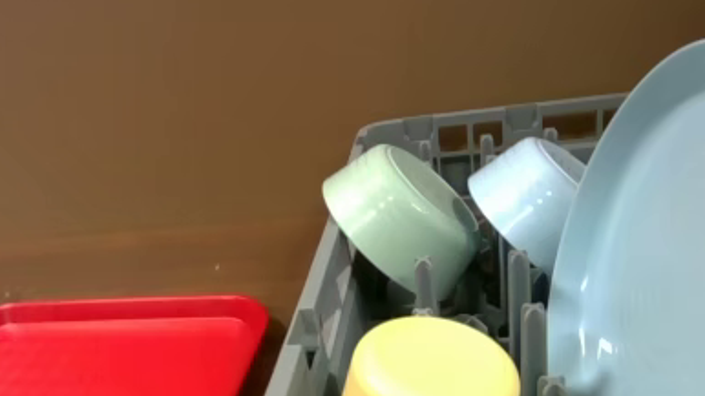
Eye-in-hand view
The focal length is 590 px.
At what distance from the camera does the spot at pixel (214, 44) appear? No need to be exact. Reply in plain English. 0.58 m from the camera.
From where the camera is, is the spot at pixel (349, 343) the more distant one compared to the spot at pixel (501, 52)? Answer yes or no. no
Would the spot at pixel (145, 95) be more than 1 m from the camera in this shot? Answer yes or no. no
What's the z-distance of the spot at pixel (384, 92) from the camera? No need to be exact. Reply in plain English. Somewhere near 0.58 m.
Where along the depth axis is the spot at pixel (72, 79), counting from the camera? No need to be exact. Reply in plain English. Close to 0.61 m.
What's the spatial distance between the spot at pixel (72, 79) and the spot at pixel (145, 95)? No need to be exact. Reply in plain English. ~0.08 m
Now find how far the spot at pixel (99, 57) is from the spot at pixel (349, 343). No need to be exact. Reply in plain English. Around 0.42 m.
